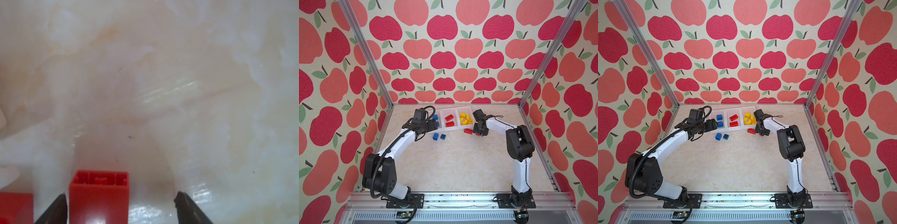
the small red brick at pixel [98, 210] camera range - 0.080 metres
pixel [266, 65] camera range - 0.108 metres
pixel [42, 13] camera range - 0.082 metres
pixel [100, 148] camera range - 0.095 metres
